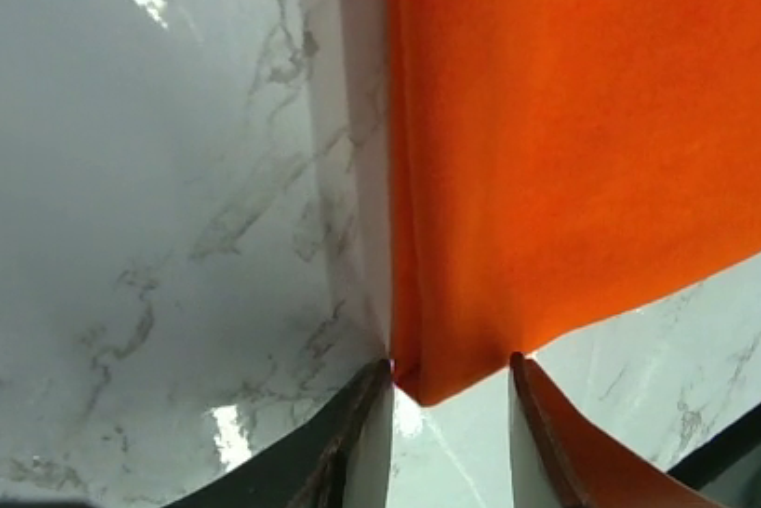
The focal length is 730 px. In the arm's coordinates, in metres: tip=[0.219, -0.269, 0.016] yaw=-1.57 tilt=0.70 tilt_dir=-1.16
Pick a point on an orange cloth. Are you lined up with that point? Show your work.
Orange cloth: at (668, 43)
Where the gripper would land if lowered vertically: (432, 368)
Error right in the image ≈ 0.059 m
Error up in the image ≈ 0.056 m
Image right, in the arm's axes = (cos(yaw), sin(yaw)) = (cos(-1.57), sin(-1.57)) = (0.001, -1.000)
Image up, in the arm's axes = (-sin(yaw), cos(yaw)) = (1.000, 0.001)
Move = error right × image right + error up × image up = 0.059 × (0.001, -1.000) + 0.056 × (1.000, 0.001) = (0.056, -0.059) m
New position = tip + move = (0.219, -0.269) + (0.056, -0.059) = (0.275, -0.328) m
Length of the move = √(0.056² + (-0.059)²) = 0.081 m
Lined up (within 0.02 m)? 0.081 ≥ 0.02, so no
